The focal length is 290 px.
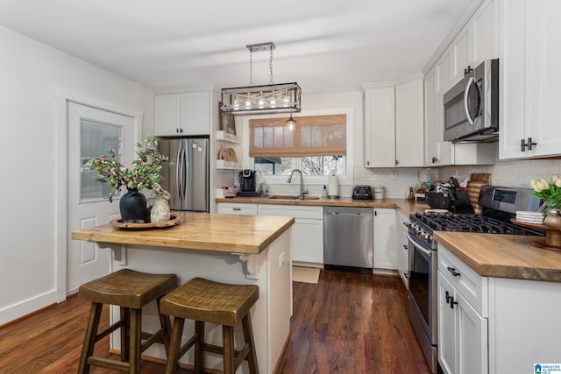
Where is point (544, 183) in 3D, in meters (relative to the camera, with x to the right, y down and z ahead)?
(1.23, -0.02, 1.33)

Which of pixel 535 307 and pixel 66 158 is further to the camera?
pixel 66 158

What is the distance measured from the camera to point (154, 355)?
1.94m

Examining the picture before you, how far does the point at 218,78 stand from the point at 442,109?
261 cm

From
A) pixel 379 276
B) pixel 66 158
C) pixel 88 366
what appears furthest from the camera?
pixel 379 276

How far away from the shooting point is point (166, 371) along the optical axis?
1424mm

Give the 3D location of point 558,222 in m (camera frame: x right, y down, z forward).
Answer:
(1.20, 0.15, 1.24)

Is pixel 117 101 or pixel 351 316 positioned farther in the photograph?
pixel 117 101

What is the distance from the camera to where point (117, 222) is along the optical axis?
5.94 feet

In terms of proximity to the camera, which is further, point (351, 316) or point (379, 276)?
point (379, 276)

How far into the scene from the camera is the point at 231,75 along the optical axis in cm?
358

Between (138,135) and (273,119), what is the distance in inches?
76.1

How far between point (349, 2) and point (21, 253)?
11.3ft

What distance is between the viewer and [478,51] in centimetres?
207

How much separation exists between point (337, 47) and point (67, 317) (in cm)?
353

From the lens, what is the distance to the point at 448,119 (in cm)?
249

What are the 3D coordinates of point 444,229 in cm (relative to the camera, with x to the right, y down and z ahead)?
(103, 26, 180)

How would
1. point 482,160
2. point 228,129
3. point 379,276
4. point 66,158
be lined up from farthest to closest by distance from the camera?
point 228,129, point 379,276, point 66,158, point 482,160

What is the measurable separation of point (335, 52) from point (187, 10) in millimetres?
1454

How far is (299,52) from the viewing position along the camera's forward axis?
113 inches

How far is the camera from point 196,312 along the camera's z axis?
1376mm

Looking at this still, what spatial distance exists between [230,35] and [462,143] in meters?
2.26

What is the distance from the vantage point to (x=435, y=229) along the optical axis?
6.12 feet
